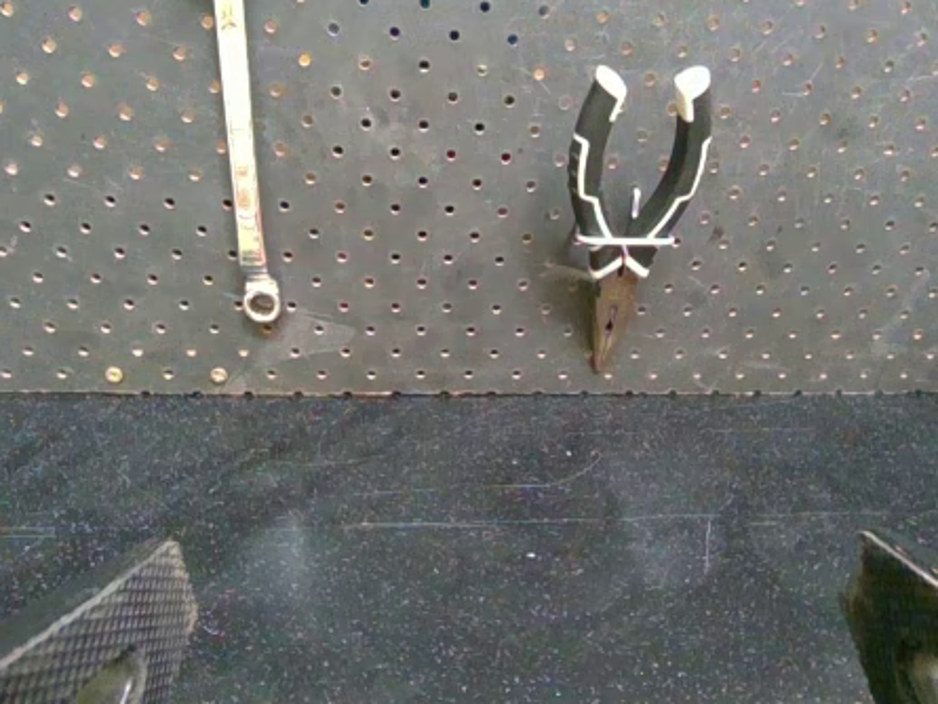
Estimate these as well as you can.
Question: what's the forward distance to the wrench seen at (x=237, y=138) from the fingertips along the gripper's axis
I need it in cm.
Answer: 23.2

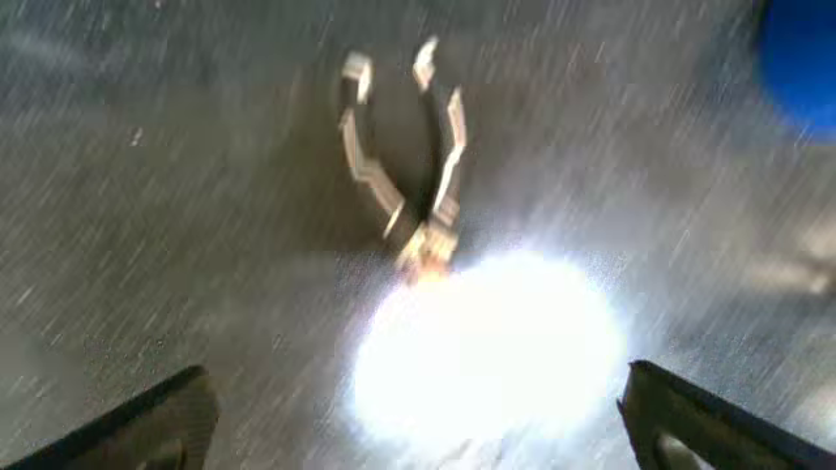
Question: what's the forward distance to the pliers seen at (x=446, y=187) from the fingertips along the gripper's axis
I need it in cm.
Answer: 13.3

